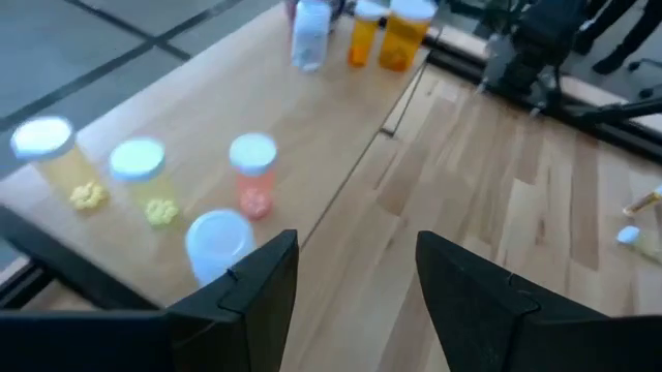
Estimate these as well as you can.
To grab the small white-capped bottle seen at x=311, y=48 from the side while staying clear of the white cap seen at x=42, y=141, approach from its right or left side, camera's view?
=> right
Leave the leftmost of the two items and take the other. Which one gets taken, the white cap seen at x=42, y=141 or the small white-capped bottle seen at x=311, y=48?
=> the small white-capped bottle
